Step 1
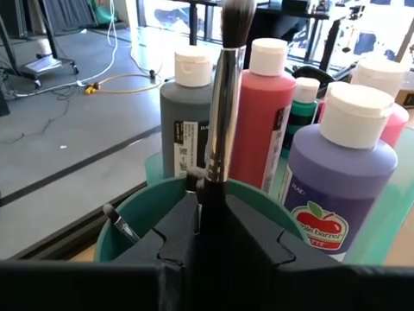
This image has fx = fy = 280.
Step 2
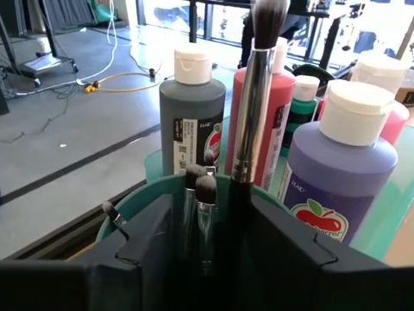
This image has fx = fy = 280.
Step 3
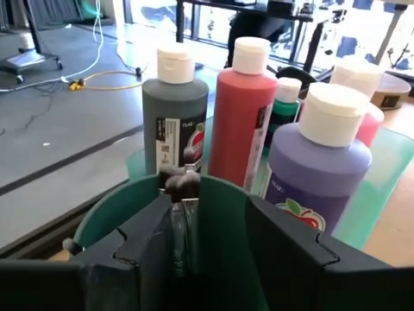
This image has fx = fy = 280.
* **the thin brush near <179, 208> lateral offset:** Left by 1 cm
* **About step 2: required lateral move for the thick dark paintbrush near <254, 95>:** Right
